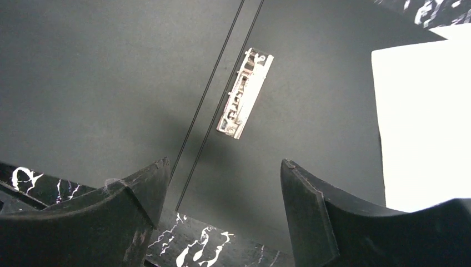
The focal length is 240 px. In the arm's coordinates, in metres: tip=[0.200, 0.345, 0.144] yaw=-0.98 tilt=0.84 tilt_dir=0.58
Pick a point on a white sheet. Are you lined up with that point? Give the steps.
White sheet: pixel (422, 122)
Spot straight below the gripper: (225, 148)
Error right in the picture: about 0.235 m
Error up in the picture: about 0.029 m
Picture right, in the arm's axes = (cos(yaw), sin(yaw)) = (cos(-0.98), sin(-0.98)) = (0.557, -0.830)
Picture up, in the arm's axes = (-sin(yaw), cos(yaw)) = (0.830, 0.557)
Move = error right * picture right + error up * picture up = 0.235 * (0.557, -0.830) + 0.029 * (0.830, 0.557) = (0.155, -0.179) m
New position = tip + move = (0.200, 0.345) + (0.155, -0.179) = (0.355, 0.166) m
Length of the move = sqrt(0.155^2 + (-0.179)^2) = 0.237 m
Lined up (within 0.02 m)? 0.237 >= 0.02, so no
